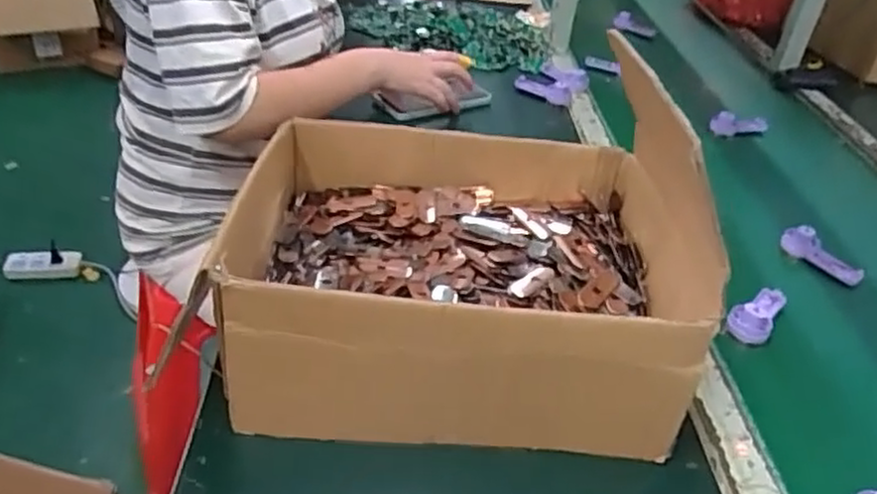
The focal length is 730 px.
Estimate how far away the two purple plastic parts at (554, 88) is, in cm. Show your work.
Edges: (517, 77), (585, 90)
Real size ≈ 11.1 cm
Apparent size = sqrt((585 - 517)^2 + (90 - 77)^2) = 69 px
Distance from the camera = focal length * real size / apparent size = 730 * 11.1 / 69 = 117.4 cm
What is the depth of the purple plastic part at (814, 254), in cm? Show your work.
Edges: (783, 232), (864, 275)
Real size ≈ 10.6 cm
Apparent size = sqrt((864 - 783)^2 + (275 - 232)^2) = 92 px
Distance from the camera = focal length * real size / apparent size = 730 * 10.6 / 92 = 84.1 cm
